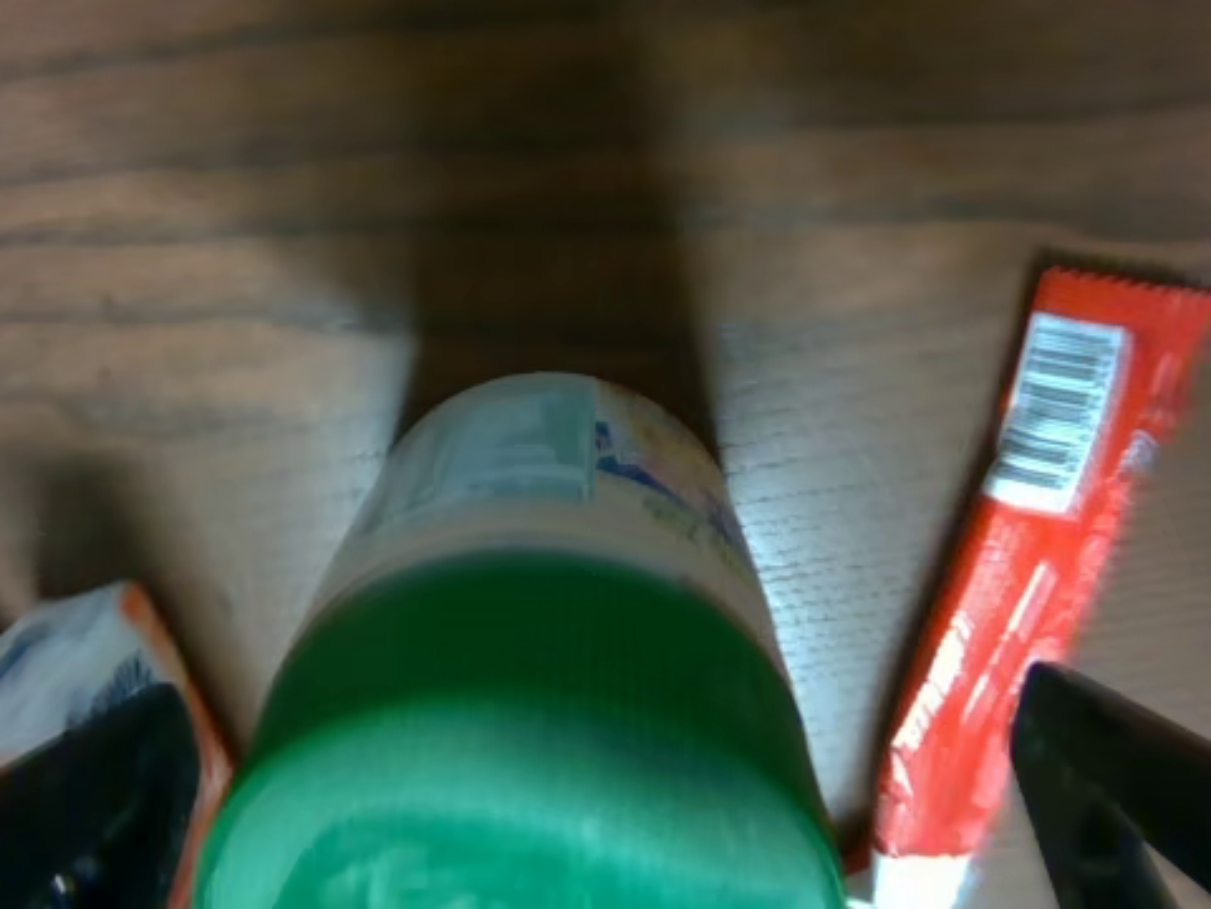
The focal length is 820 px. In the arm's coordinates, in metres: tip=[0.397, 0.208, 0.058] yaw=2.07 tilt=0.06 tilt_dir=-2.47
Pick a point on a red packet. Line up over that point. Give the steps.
Red packet: pixel (1118, 329)
Where the gripper would land: (593, 510)
Error right in the picture: about 0.087 m
Error up in the picture: about 0.037 m
Picture right, in the arm's axes = (cos(yaw), sin(yaw)) = (cos(2.07), sin(2.07)) = (-0.479, 0.878)
Picture up, in the arm's axes = (-sin(yaw), cos(yaw)) = (-0.878, -0.479)
Move = error right * picture right + error up * picture up = 0.087 * (-0.479, 0.878) + 0.037 * (-0.878, -0.479) = (-0.074, 0.059) m
New position = tip + move = (0.397, 0.208) + (-0.074, 0.059) = (0.323, 0.267) m
Distance to move = sqrt((-0.074)^2 + 0.059^2) = 0.095 m
Lined up already (within 0.02 m)? 0.095 >= 0.02, so no
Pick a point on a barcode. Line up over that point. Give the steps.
Barcode: pixel (1068, 369)
Where the gripper would land: (593, 510)
Error right in the picture: about 0.079 m
Error up in the picture: about 0.031 m
Picture right, in the arm's axes = (cos(yaw), sin(yaw)) = (cos(2.07), sin(2.07)) = (-0.479, 0.878)
Picture up, in the arm's axes = (-sin(yaw), cos(yaw)) = (-0.878, -0.479)
Move = error right * picture right + error up * picture up = 0.079 * (-0.479, 0.878) + 0.031 * (-0.878, -0.479) = (-0.065, 0.055) m
New position = tip + move = (0.397, 0.208) + (-0.065, 0.055) = (0.332, 0.263) m
Distance to move = sqrt((-0.065)^2 + 0.055^2) = 0.085 m
Lined up already (within 0.02 m)? 0.085 >= 0.02, so no
